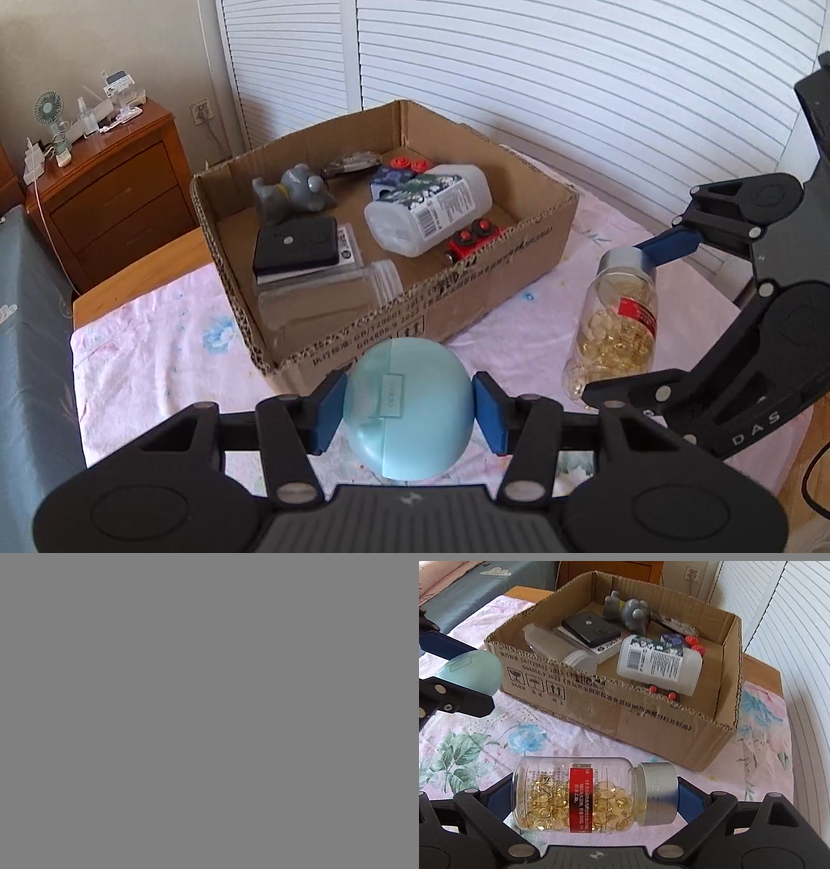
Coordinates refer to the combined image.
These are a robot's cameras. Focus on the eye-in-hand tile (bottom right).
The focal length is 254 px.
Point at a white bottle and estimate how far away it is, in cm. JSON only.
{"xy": [660, 665], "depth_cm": 23.8}
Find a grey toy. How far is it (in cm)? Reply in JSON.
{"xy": [629, 610], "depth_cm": 33.6}
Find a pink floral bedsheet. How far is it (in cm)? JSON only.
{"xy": [446, 758], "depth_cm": 23.4}
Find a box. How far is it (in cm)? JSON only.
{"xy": [615, 704], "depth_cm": 21.5}
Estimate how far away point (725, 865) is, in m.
0.047
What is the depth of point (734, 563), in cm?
86.8
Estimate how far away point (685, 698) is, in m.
0.278
